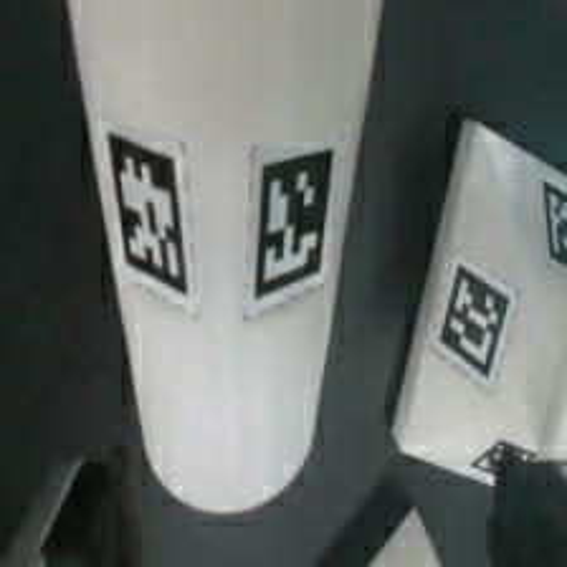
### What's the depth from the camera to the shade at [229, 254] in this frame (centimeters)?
about 9.0 centimeters

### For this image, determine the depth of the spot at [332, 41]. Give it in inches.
about 3.3 inches

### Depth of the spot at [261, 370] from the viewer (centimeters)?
about 10.4 centimeters

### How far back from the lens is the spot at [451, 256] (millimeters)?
about 165 millimeters

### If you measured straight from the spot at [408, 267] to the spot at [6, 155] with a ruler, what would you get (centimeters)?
about 16.1 centimeters

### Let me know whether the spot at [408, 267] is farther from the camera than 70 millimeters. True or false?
true

